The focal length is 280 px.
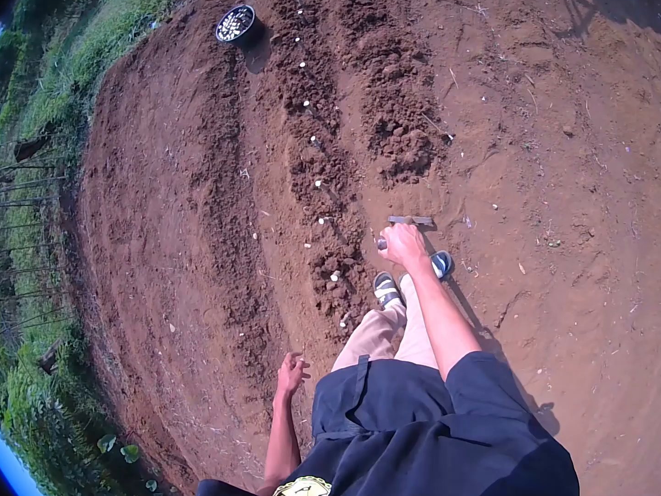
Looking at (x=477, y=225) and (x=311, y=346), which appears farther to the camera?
(x=311, y=346)

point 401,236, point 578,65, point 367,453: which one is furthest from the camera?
point 578,65

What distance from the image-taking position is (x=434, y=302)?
0.444 meters

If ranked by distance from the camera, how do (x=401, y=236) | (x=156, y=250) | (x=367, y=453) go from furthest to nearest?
1. (x=156, y=250)
2. (x=401, y=236)
3. (x=367, y=453)

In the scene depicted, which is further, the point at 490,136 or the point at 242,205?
the point at 242,205

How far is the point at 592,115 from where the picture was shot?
99.9 centimetres

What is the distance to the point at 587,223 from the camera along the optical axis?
97.0 cm

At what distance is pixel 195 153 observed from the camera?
1554 mm

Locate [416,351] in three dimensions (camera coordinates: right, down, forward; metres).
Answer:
(0.201, 0.253, 0.629)

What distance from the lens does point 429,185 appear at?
122.8 centimetres

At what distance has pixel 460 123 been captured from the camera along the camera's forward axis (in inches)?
46.14

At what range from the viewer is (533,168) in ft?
3.541

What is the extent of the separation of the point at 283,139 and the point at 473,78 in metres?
1.059

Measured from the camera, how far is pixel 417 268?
0.517 metres

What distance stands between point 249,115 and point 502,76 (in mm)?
1522

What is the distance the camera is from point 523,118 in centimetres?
107.2

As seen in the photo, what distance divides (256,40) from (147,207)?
144.5 centimetres

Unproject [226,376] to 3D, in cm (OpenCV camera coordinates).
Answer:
(-76.0, 89.6, 174.6)

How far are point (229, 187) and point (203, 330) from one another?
0.960 meters

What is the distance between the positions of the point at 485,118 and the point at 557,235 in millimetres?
698

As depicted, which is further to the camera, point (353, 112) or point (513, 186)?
point (353, 112)

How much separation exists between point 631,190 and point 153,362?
3949 mm

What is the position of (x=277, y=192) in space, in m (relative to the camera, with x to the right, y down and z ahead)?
(-0.306, -0.311, 1.561)
